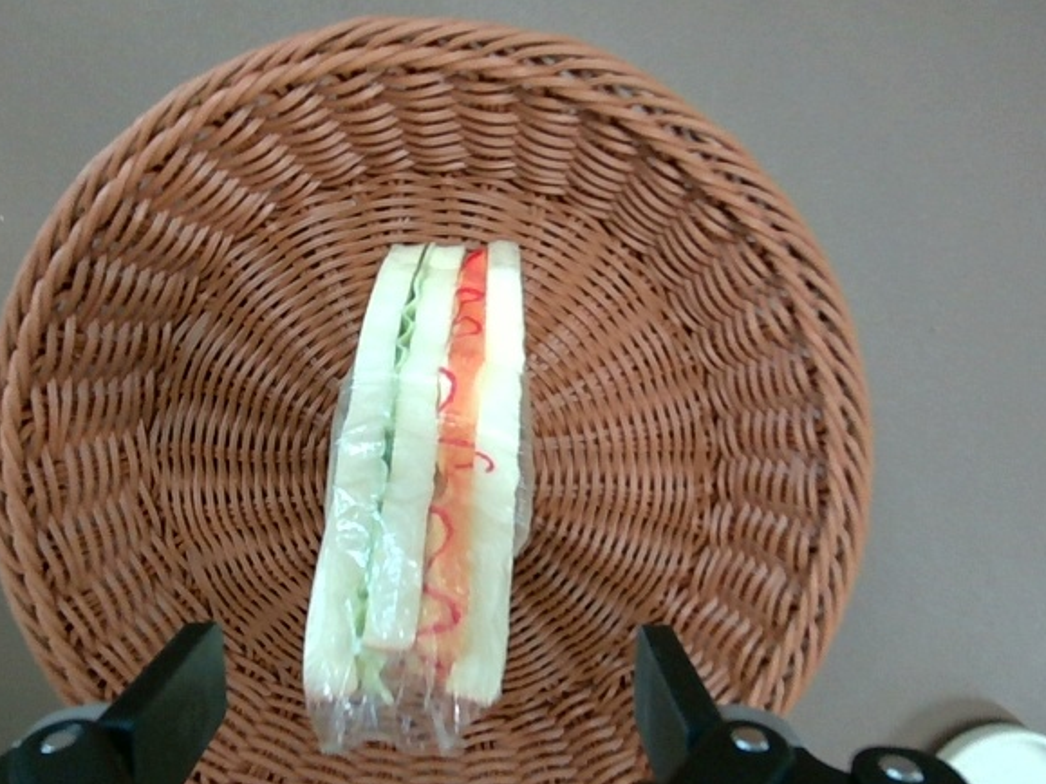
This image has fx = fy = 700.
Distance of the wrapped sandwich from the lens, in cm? 17.3
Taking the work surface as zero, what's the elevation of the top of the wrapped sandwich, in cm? 13.4
